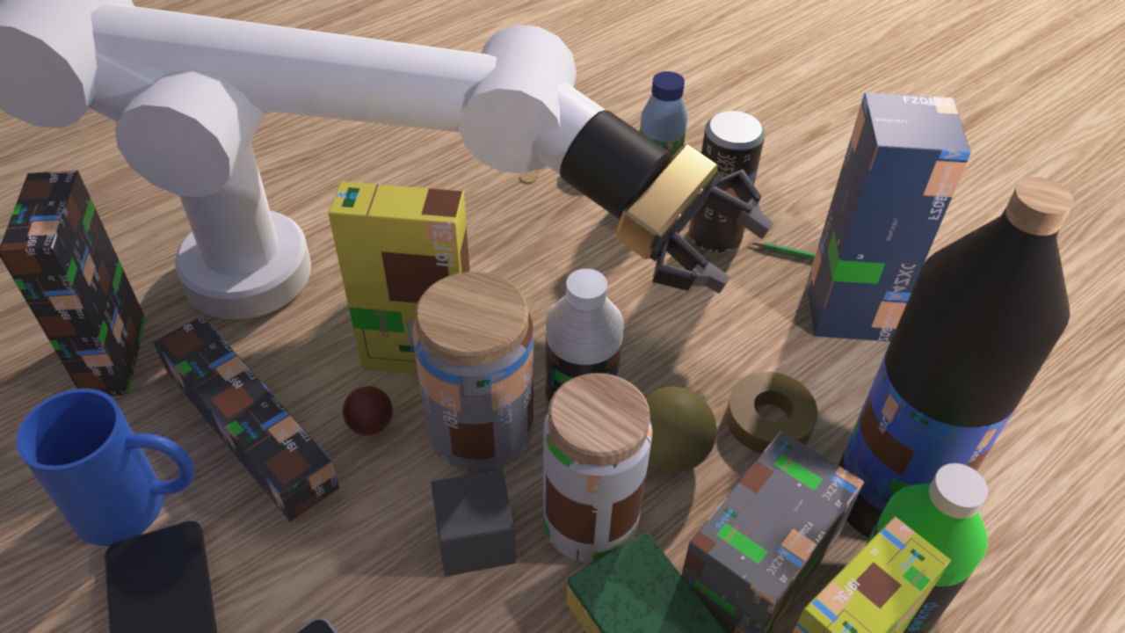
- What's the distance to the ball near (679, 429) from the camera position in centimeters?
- 72.1 centimeters
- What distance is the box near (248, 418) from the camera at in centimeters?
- 74.4 centimeters
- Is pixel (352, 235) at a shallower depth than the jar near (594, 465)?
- No
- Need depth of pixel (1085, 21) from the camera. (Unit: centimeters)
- 122.6 centimeters
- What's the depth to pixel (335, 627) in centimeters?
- 67.7 centimeters
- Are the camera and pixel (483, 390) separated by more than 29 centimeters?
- Yes
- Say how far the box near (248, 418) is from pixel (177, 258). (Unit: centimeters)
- 20.7 centimeters
